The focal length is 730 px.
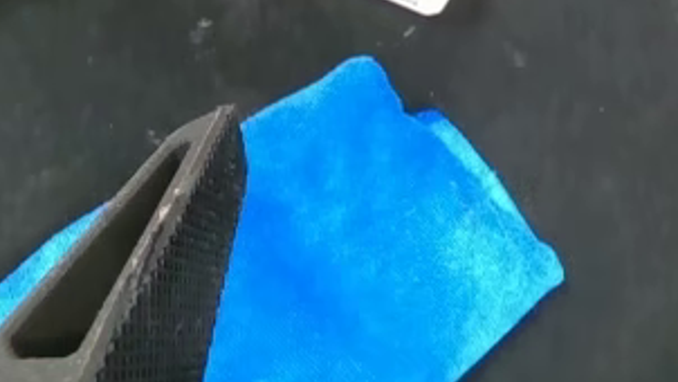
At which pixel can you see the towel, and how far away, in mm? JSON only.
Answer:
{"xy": [310, 284], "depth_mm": 236}

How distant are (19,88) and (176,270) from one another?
20.1cm

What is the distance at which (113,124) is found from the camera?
276mm

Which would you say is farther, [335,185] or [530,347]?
[530,347]

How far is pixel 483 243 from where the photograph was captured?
249 mm

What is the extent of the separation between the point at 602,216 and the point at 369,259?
0.110 m

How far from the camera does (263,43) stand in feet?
0.943

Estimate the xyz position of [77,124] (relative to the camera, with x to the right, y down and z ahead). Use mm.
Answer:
(-92, -24, 275)

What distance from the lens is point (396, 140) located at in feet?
0.782

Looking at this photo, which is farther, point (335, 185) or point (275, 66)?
point (275, 66)

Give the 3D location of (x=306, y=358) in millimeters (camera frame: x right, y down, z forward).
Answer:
(-9, 52, 233)

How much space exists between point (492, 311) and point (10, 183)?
0.566 ft

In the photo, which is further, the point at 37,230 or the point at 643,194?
the point at 643,194

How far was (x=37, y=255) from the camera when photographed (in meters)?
0.241

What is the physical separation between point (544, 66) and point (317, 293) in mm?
140

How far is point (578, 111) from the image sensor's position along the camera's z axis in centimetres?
29.6

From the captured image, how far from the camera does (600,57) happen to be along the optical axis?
11.87 inches

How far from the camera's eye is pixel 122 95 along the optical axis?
279 mm
